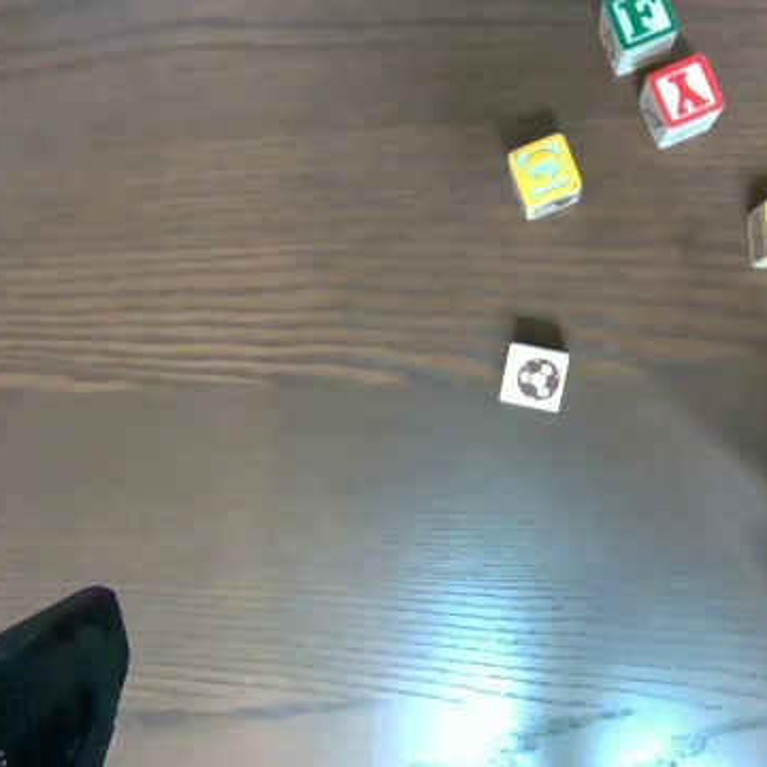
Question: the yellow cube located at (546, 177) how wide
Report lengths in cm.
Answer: 3.1cm.

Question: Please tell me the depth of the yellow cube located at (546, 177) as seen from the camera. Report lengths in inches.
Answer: 13.8in.

